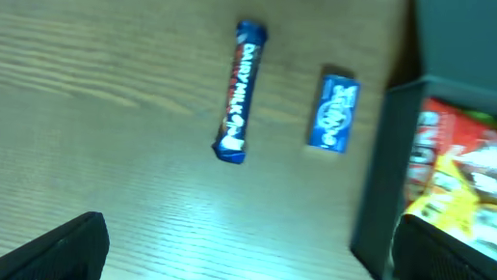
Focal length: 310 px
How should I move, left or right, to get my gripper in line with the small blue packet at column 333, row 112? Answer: Right
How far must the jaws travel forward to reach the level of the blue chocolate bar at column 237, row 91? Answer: 0.229m
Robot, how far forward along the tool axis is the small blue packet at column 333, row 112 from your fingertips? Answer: 0.224m
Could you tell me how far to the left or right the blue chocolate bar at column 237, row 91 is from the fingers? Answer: 0.011m left
